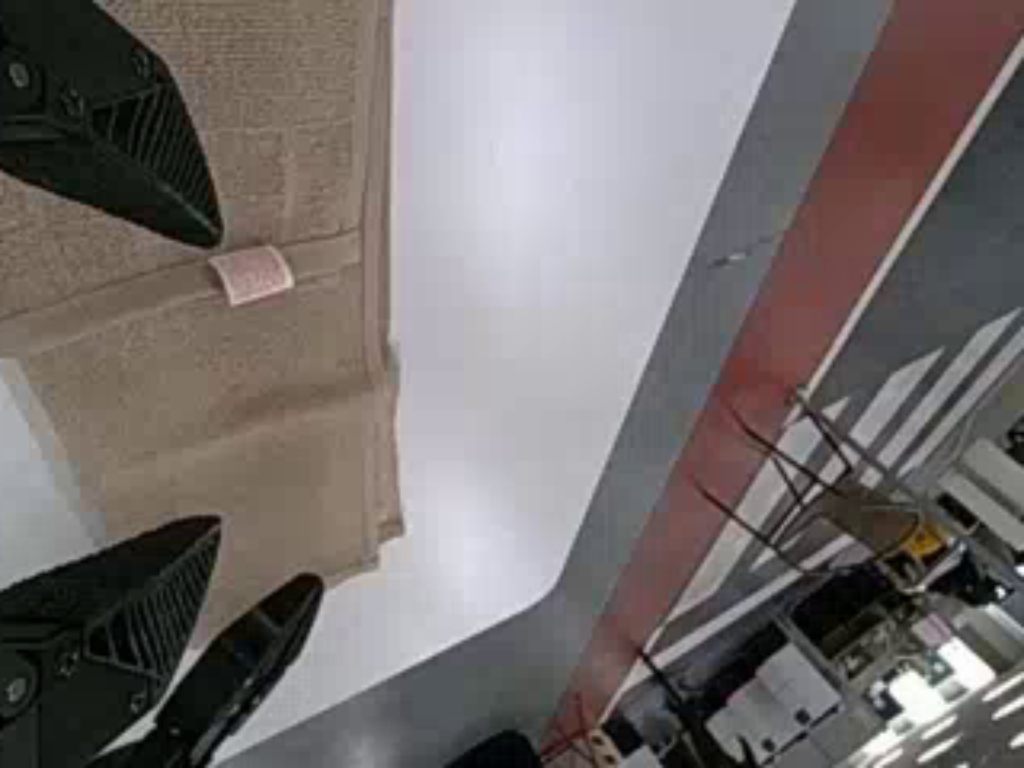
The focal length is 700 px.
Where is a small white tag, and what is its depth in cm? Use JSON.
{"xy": [254, 270], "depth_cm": 29.7}
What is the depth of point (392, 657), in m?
0.697
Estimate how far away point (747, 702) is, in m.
7.495
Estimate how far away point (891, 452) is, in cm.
555.1
